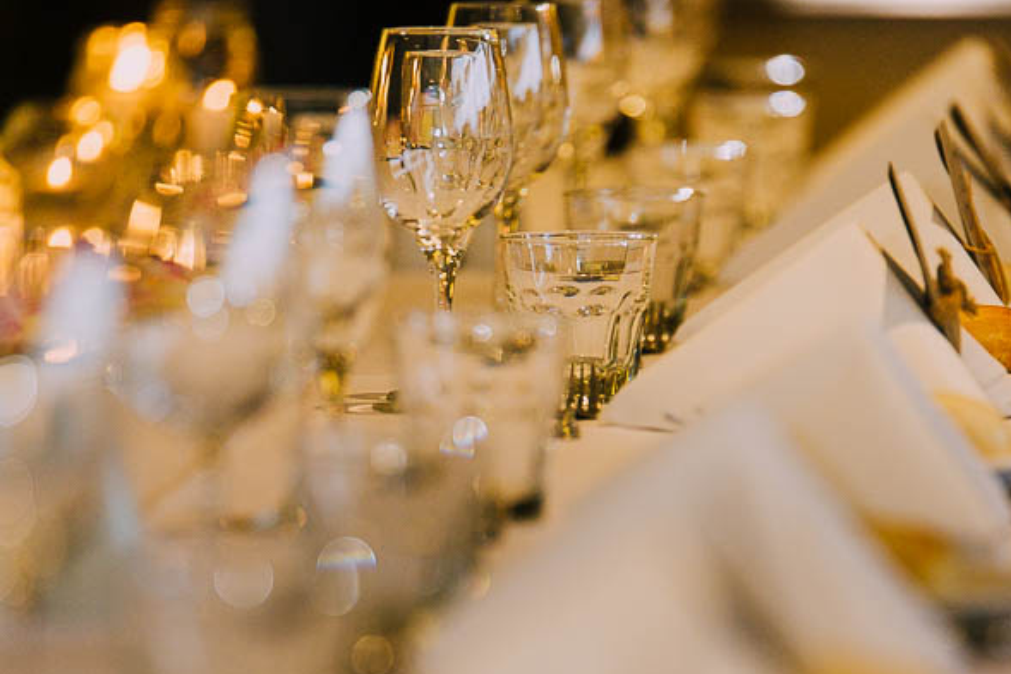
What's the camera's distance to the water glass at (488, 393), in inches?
approx. 54.8 inches

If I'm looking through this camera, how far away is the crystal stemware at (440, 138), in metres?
approx. 1.800 metres

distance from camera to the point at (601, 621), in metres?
approx. 1.139 metres

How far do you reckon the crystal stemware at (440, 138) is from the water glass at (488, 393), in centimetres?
approx. 45.3 centimetres

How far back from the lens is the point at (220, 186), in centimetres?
approx. 175.4 centimetres

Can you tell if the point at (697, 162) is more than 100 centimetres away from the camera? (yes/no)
yes

